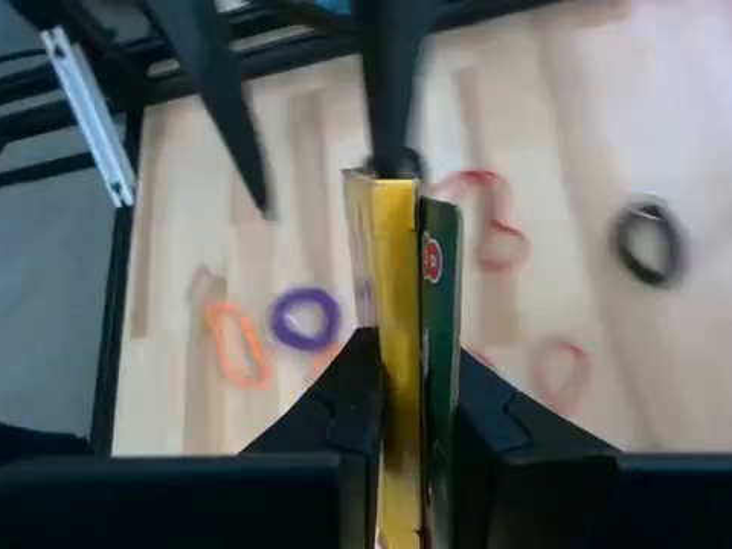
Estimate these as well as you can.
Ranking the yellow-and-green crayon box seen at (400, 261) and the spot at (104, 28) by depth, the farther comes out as the spot at (104, 28).
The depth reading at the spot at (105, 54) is 42.7cm.
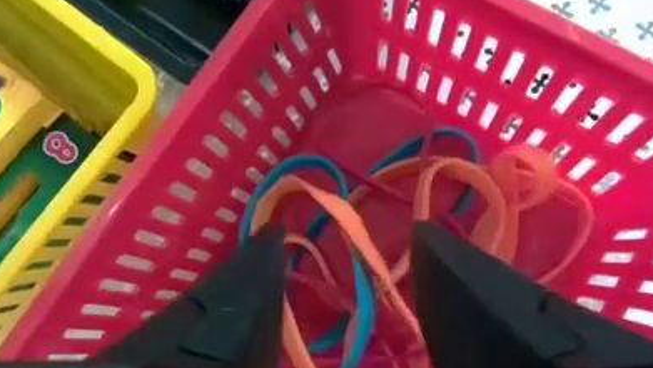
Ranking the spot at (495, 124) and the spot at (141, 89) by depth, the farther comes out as the spot at (495, 124).
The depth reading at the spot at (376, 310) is 14.5cm.
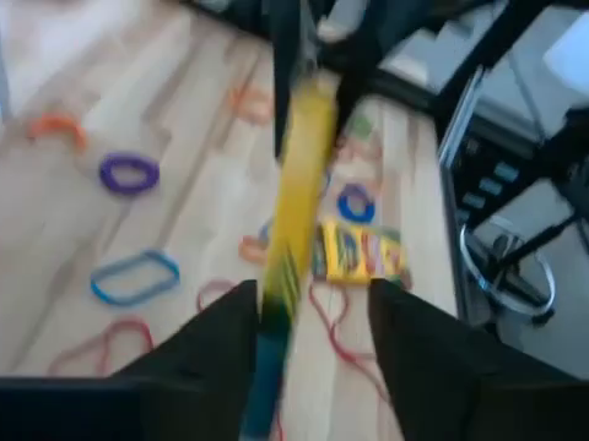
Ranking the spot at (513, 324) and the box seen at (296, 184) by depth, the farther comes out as the spot at (513, 324).
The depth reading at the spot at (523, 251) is 160.5cm.
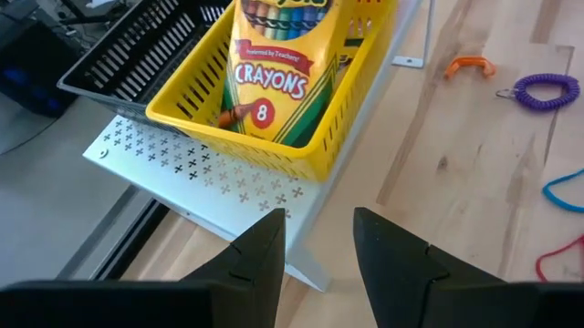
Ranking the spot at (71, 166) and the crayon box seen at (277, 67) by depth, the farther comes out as the spot at (71, 166).
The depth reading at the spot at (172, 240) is 35.1cm.
